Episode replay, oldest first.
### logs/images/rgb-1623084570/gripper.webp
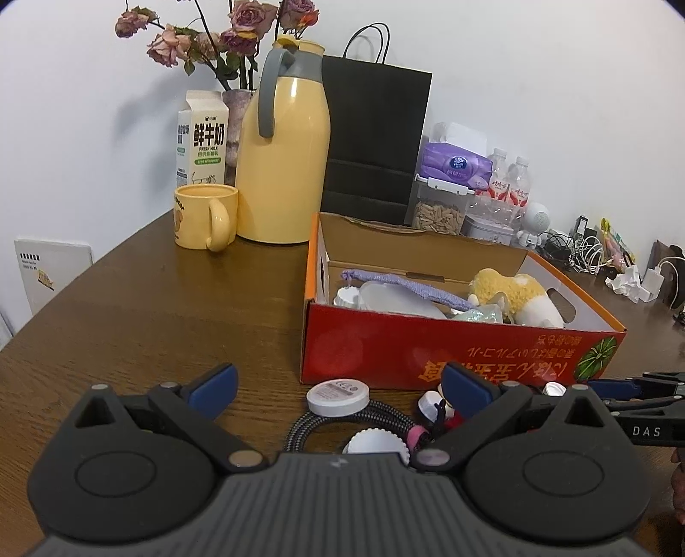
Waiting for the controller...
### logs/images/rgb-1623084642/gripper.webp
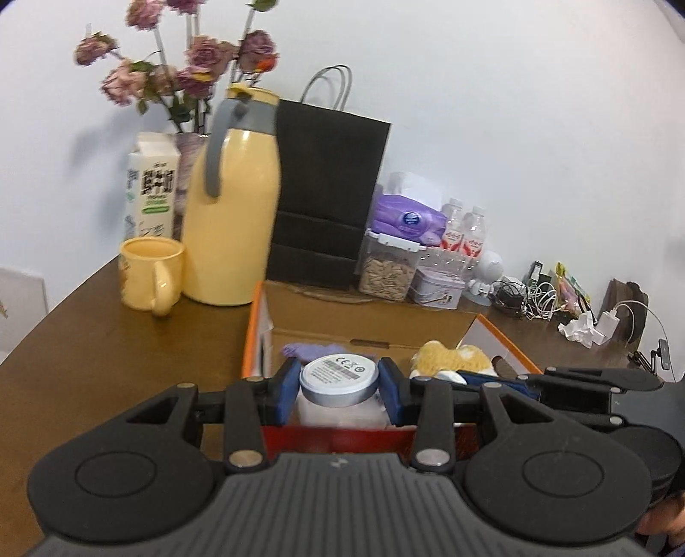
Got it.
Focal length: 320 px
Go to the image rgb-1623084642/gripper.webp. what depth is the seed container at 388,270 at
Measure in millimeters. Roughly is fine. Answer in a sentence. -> The photo places the seed container at 388,270 at a depth of 604 mm.
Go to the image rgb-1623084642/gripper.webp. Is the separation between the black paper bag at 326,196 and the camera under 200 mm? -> no
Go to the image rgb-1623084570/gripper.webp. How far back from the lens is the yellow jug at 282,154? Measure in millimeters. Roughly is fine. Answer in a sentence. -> The camera depth at the yellow jug at 282,154 is 406 mm.
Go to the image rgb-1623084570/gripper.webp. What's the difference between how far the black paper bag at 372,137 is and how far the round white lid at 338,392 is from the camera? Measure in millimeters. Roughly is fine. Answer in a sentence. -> Compared with the round white lid at 338,392, the black paper bag at 372,137 is farther from the lens by 338 mm.
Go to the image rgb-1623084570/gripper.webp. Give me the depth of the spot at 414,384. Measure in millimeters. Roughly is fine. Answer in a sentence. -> The spot at 414,384 lies at roughly 231 mm from the camera.
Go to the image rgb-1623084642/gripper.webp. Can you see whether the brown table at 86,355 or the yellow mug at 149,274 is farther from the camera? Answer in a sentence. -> Comparing the brown table at 86,355 with the yellow mug at 149,274, the object at greater depth is the yellow mug.
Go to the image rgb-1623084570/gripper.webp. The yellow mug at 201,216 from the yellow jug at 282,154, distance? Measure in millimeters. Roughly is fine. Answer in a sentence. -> The distance of the yellow mug at 201,216 from the yellow jug at 282,154 is about 137 mm.
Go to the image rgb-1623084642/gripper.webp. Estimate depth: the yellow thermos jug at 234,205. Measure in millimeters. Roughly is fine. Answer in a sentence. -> The yellow thermos jug at 234,205 sits 395 mm from the camera.
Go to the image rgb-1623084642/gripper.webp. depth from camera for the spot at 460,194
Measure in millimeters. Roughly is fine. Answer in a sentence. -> Seen from the camera, the spot at 460,194 lies at a depth of 704 mm.
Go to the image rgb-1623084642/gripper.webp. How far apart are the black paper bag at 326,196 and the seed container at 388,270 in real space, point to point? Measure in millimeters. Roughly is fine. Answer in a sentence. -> In the real scene, the black paper bag at 326,196 and the seed container at 388,270 are separated by 180 mm, point to point.
